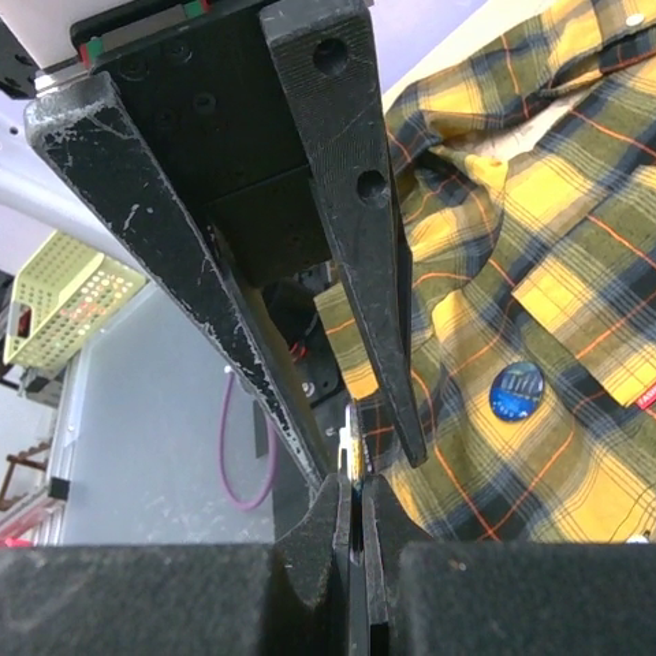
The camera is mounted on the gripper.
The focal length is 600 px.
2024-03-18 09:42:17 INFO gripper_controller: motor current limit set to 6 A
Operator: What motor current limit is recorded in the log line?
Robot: The recorded motor current limit is 6 A.
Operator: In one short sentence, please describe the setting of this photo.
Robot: The setting appears to be an indoor workspace with a grey surface and robotic equipment.
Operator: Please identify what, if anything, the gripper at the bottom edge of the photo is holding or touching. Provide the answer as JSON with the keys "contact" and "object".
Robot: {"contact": true, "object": "small, thin item with white and yellow parts, held between the fingertips"}
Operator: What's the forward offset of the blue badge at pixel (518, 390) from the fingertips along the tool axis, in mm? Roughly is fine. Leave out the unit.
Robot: 191
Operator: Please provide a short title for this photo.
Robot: Robotic Grippers Beside a Plaid Garment
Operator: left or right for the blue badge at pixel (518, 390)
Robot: right
